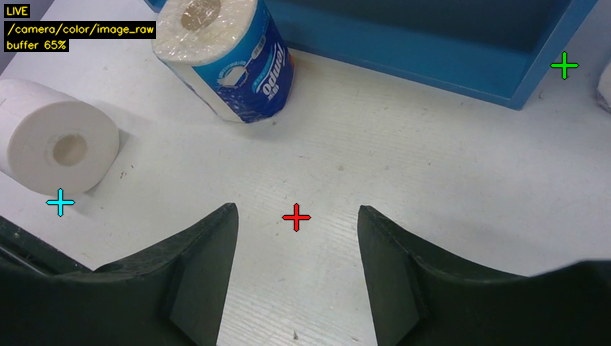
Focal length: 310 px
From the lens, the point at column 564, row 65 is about 28.4 centimeters away.
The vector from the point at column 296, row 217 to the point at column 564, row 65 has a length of 28.5 centimeters.
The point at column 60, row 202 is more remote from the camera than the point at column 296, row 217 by 9.0 centimeters.
